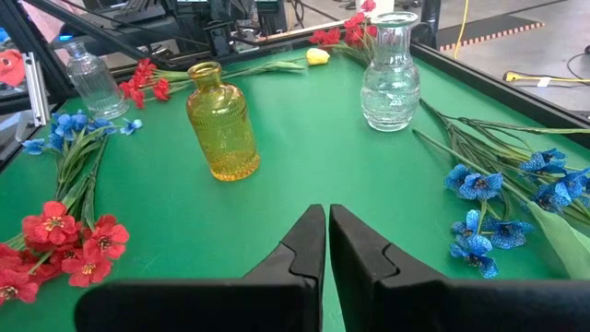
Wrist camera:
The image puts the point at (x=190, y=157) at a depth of 0.400 meters.
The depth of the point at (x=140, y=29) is 0.846 meters.
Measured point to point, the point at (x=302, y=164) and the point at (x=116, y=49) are 0.527 meters apart.
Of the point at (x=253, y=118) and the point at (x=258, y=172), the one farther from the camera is the point at (x=253, y=118).
